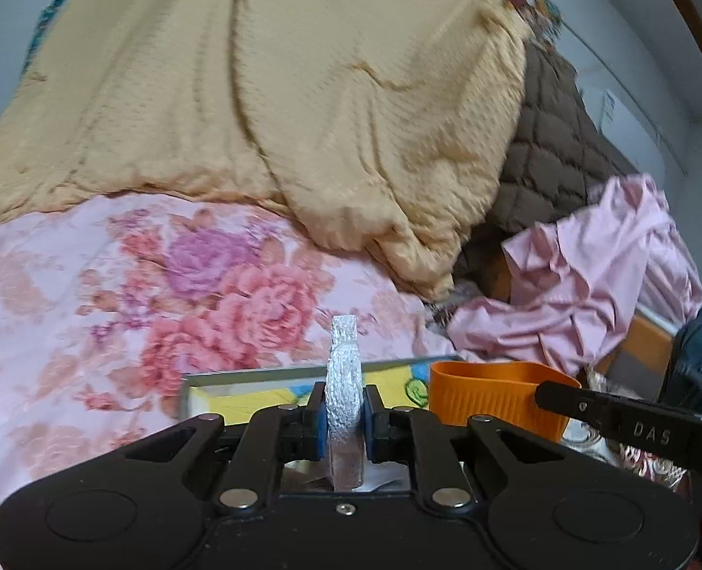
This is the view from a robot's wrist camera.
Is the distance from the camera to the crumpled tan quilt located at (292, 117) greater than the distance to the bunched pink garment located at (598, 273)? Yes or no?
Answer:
yes
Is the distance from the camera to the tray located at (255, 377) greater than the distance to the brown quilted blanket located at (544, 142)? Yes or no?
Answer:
no
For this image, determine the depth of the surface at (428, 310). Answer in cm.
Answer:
Maybe 68 centimetres.
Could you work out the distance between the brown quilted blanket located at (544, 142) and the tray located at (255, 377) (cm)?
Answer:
Approximately 67 centimetres.
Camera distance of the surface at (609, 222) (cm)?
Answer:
52 centimetres.
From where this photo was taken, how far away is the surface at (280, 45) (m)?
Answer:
Around 0.69 metres.
